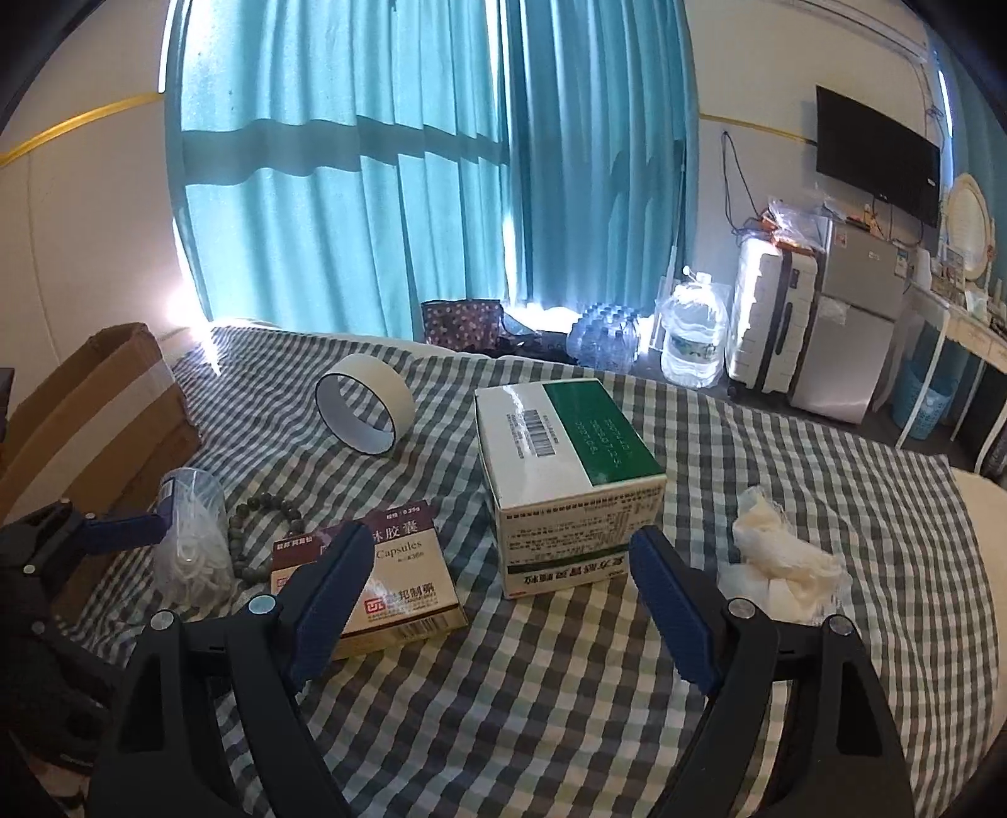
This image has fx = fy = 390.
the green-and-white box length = 11.1 centimetres
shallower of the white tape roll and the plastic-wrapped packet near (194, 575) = The plastic-wrapped packet
